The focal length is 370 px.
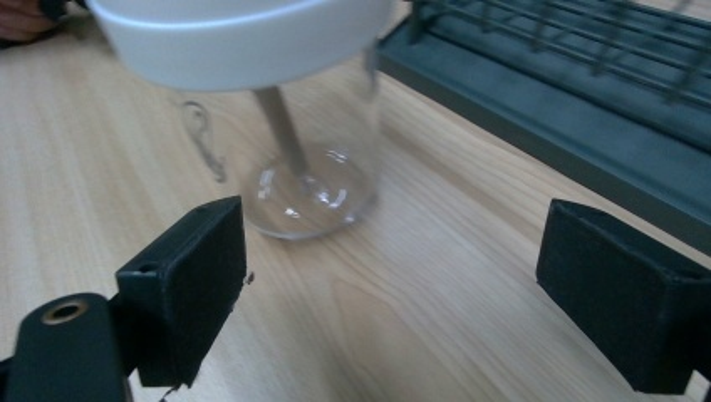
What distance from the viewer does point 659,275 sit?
62mm

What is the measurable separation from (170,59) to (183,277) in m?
0.053

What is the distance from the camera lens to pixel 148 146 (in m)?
0.214

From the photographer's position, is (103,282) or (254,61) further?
(103,282)

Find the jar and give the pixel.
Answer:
(311, 168)

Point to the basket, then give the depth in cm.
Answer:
[587,101], 17.8 cm

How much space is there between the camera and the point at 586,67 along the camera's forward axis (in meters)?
0.186

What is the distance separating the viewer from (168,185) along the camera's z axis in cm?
19.3

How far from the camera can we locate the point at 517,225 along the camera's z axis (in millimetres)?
160

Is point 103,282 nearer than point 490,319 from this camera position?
No

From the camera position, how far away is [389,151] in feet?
0.642

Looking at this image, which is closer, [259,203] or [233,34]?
[233,34]

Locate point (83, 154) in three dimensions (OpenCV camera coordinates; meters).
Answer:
(-0.162, -0.027, 0.215)

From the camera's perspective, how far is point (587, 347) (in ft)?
0.414

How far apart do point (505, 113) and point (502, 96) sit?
0.012m

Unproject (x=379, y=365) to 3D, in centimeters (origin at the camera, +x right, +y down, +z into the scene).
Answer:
(0.9, 5.8, 12.8)

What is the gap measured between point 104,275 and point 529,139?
8.26 inches

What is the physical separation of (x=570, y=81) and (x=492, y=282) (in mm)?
115

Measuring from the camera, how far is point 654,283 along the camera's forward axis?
0.205 ft
